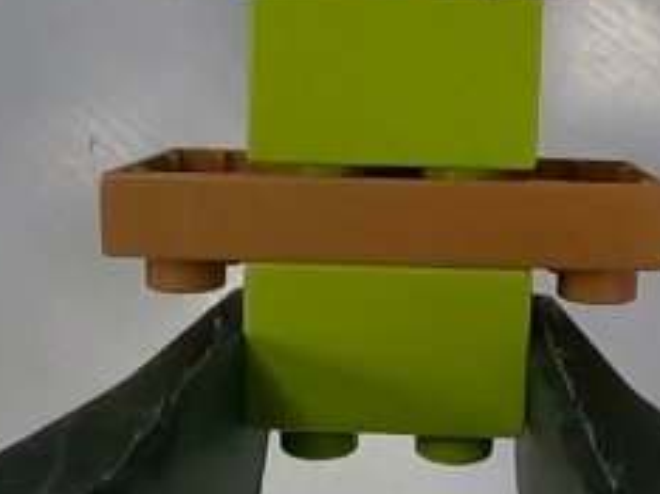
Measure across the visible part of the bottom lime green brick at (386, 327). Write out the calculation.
Real span: about 1.9 cm
Edge pixels: (383, 431), (388, 270)
Span in pixels = sqrt((388 - 383)^2 + (431 - 270)^2) = 161 px
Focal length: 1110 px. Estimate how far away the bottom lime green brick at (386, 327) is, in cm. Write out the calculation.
Depth = focal length * real span / span in pixels = 1110 * 1.9 / 161 = 13.1 cm
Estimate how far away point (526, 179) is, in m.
0.128
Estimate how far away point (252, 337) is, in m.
0.128
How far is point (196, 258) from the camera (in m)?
0.125
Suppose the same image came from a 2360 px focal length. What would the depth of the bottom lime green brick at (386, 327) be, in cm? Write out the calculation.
Depth = focal length * real span / span in pixels = 2360 * 1.9 / 161 = 27.9 cm
